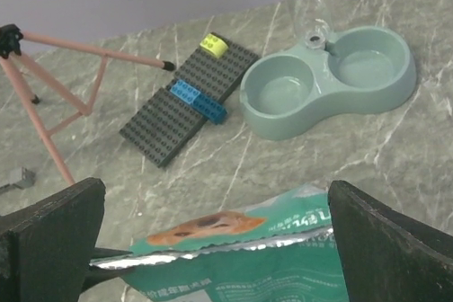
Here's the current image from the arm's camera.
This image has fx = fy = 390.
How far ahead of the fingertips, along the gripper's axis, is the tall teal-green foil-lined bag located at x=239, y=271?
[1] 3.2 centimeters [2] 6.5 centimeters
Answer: [1]
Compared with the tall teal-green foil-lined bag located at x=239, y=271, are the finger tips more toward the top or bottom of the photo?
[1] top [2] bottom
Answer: [1]
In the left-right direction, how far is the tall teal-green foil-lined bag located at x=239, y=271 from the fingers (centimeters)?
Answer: Right by 1.4 centimeters.
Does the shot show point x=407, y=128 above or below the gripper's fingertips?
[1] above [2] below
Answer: [1]
